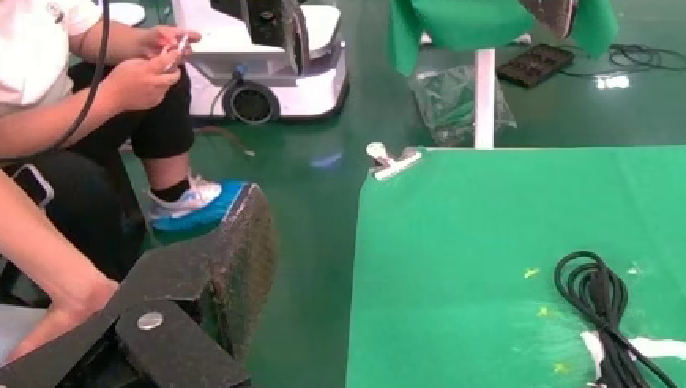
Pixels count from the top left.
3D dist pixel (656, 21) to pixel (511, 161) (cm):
211
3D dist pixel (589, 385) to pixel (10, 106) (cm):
110
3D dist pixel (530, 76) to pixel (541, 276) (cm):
179
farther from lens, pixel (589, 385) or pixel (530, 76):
pixel (530, 76)
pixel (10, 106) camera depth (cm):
129
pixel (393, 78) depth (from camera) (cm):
275
